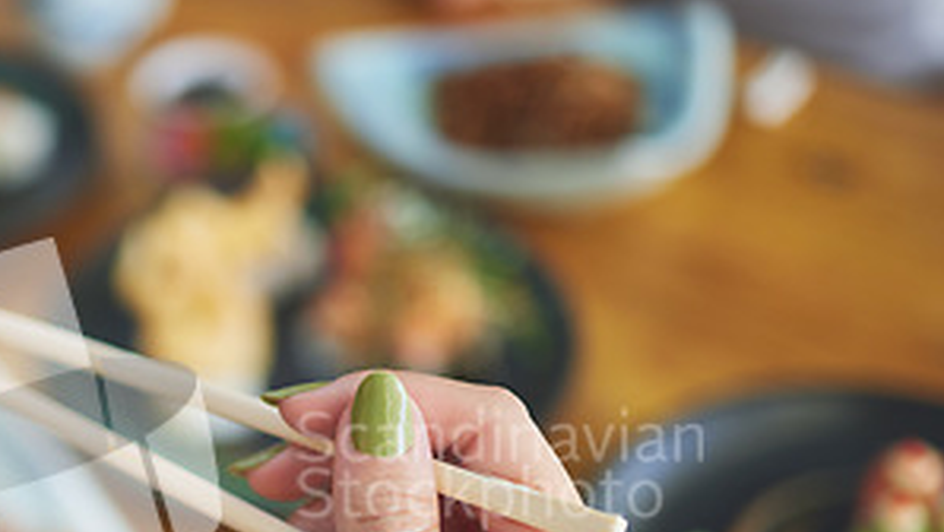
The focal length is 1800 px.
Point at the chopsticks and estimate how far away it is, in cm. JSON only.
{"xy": [270, 419], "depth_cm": 51.1}
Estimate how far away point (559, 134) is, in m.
0.943
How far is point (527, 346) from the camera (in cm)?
83.4
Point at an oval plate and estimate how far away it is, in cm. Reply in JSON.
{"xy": [308, 365], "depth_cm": 86.2}
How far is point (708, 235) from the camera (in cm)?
90.9
